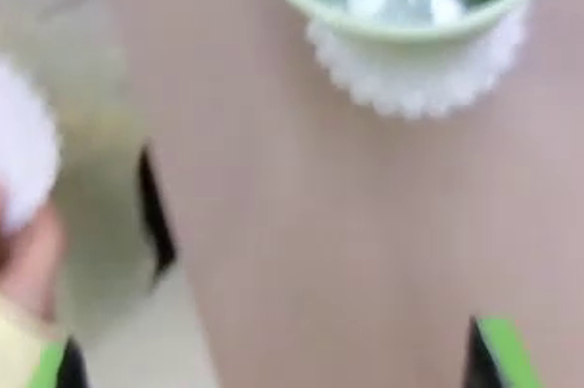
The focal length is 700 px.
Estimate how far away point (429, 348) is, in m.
0.293
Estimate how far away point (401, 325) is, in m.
0.298
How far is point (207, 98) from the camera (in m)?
0.326
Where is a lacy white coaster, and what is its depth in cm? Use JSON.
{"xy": [408, 81], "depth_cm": 30.1}
